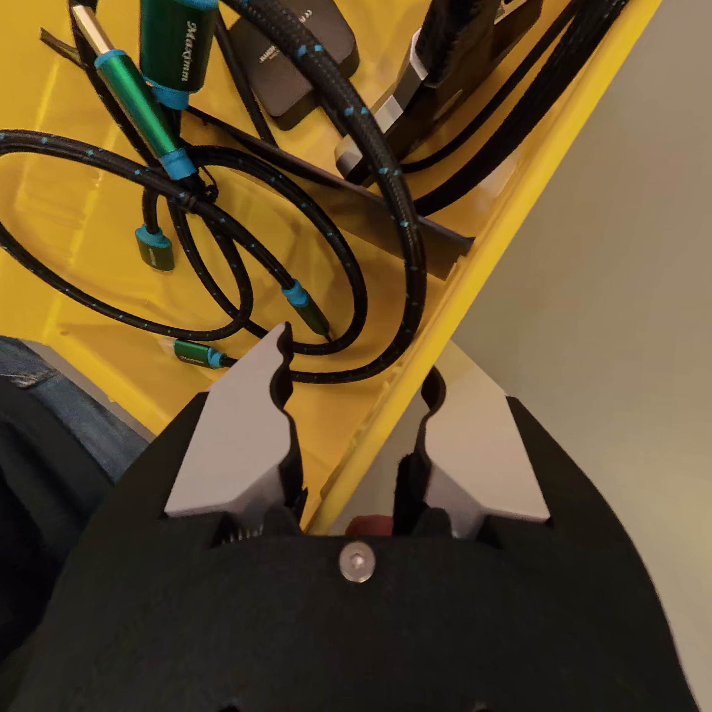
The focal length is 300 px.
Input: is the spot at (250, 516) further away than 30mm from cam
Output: yes
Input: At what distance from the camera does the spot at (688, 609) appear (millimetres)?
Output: It's roughly 141mm from the lens.
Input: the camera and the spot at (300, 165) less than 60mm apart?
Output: no
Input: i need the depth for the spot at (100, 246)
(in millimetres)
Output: Depth: 176mm.
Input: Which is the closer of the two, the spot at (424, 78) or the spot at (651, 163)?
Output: The nearer one is the spot at (424, 78).
